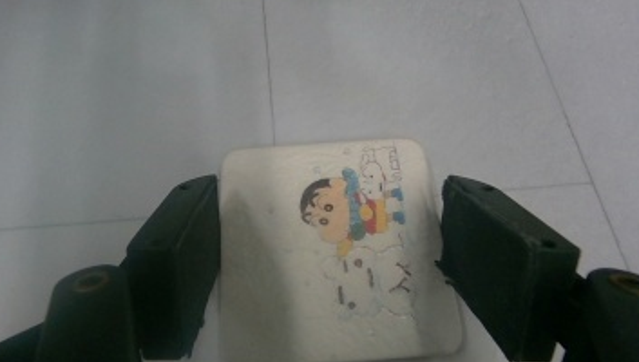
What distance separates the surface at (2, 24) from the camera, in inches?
5.0
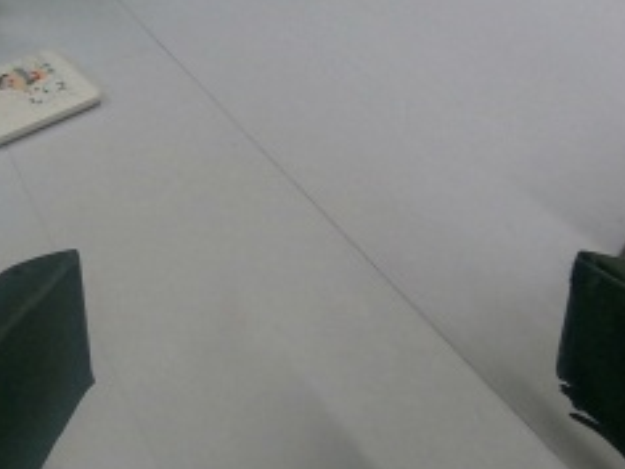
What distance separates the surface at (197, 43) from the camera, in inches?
11.9
